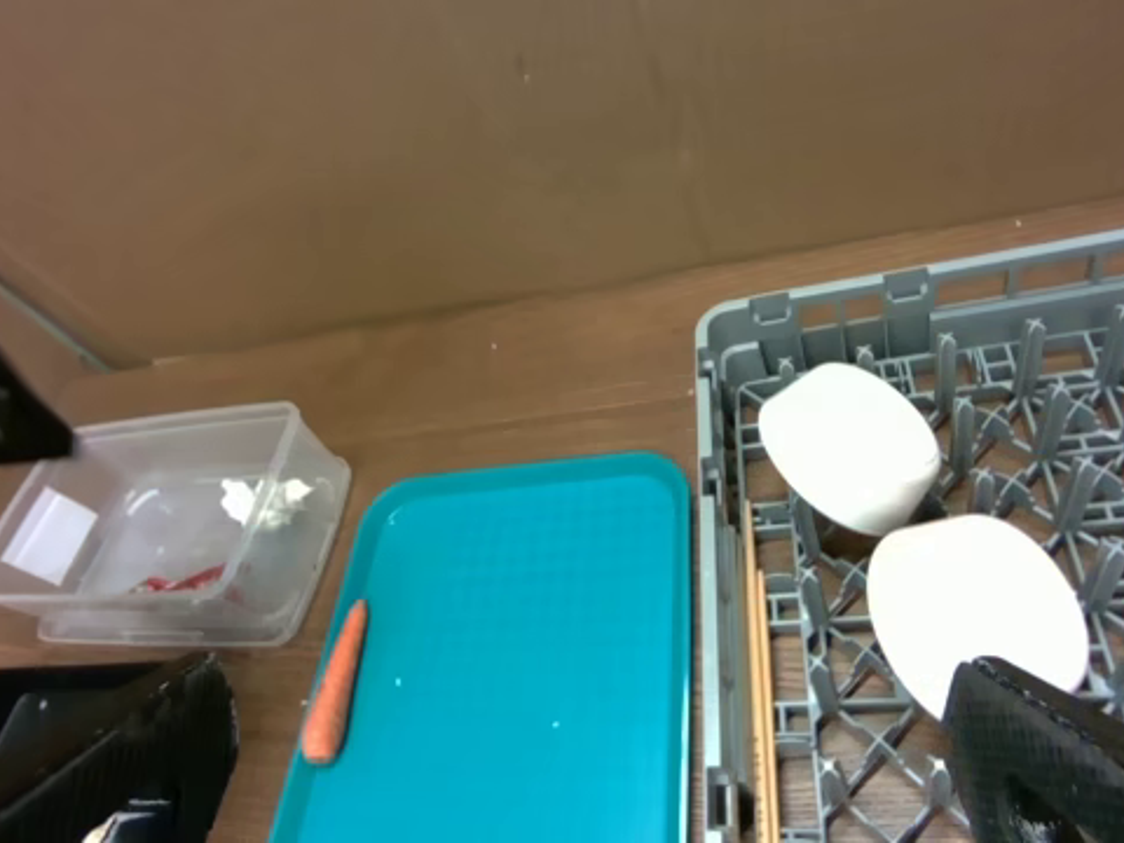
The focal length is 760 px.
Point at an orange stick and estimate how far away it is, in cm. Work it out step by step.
Position in the image: (324, 734)
Edges: (313, 763), (366, 605)
Size in the image = √((366 − 313)² + (763 − 605)²) = 167 px
True size ≈ 12.4 cm
Depth = focal length × true size / size in the image = 760 × 12.4 / 167 = 56.4 cm
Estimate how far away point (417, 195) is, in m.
0.72
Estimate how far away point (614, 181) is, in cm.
68.1
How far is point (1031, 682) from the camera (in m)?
0.08
